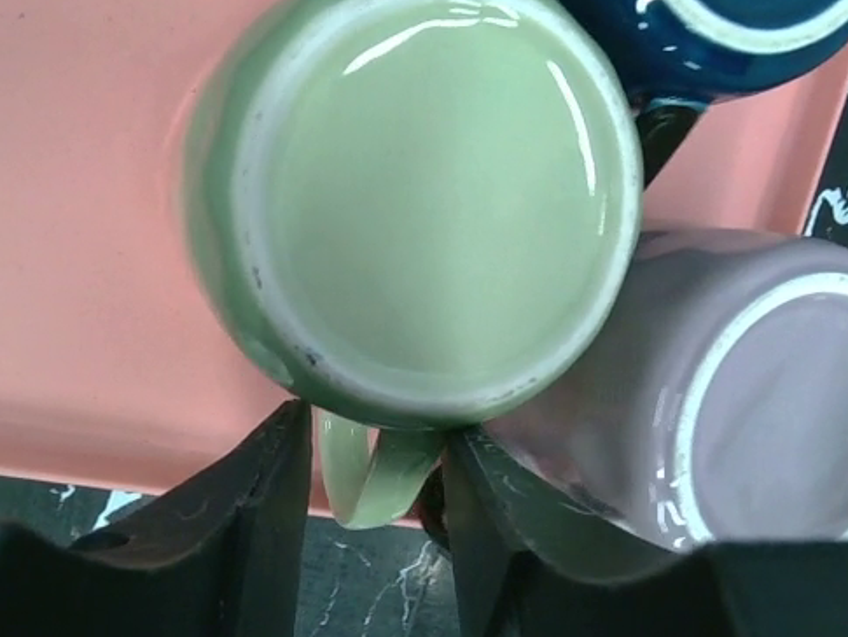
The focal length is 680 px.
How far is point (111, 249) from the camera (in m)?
0.177
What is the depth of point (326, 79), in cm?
10.0
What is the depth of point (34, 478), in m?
0.175
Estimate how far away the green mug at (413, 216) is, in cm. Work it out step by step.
Real size ≈ 7.7 cm
Endpoints: (226, 326), (623, 94)
Size in the image = sqrt((623 - 226)^2 + (326 - 94)^2) = 460 px
Distance from the camera = focal length * real size / size in the image = 680 * 7.7 / 460 = 11.4 cm
